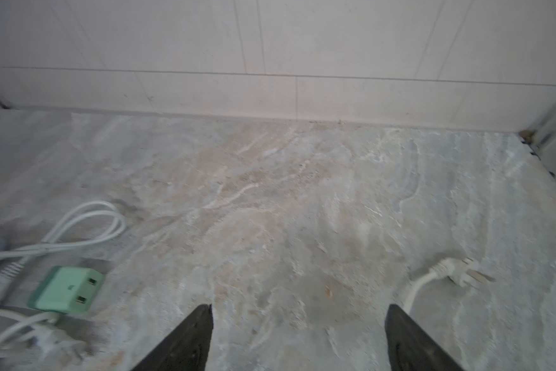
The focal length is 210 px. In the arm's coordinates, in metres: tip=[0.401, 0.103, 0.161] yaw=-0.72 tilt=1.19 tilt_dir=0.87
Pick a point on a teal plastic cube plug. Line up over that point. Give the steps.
Teal plastic cube plug: at (66, 292)
Where the gripper would land: (298, 361)
Error right in the image ≈ -0.242 m
Error up in the image ≈ 0.056 m
Image right, in the arm's axes = (cos(yaw), sin(yaw)) = (cos(-0.72), sin(-0.72)) = (0.752, -0.659)
Image up, in the arm's axes = (-sin(yaw), cos(yaw)) = (0.659, 0.752)
Move = error right × image right + error up × image up = -0.242 × (0.752, -0.659) + 0.056 × (0.659, 0.752) = (-0.145, 0.202) m
Goal = tip + move = (0.401, 0.103) + (-0.145, 0.202) = (0.256, 0.305) m
Distance to move = √((-0.145)² + 0.202²) = 0.249 m
Lined up before the move (within 0.02 m)? 0.249 ≥ 0.02, so no
